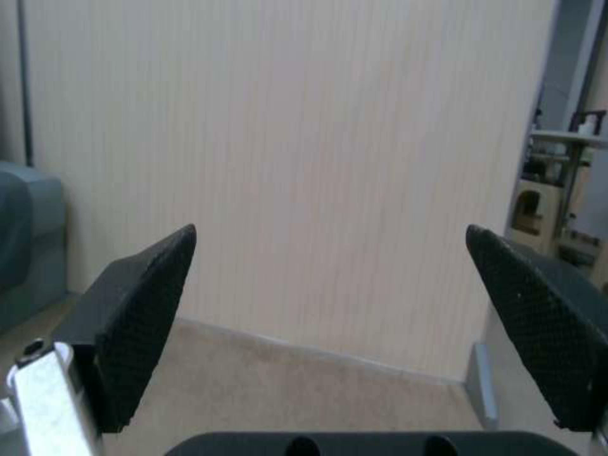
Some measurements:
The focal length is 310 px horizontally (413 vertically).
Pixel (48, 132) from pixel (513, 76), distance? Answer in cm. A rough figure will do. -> 126 centimeters
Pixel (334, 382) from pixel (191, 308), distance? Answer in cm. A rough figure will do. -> 46 centimeters
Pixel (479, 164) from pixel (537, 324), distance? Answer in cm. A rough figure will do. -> 83 centimeters
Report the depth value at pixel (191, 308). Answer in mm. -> 945 millimeters
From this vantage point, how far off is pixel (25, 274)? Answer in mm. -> 775 millimeters
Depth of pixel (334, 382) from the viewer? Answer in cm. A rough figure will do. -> 84 centimeters
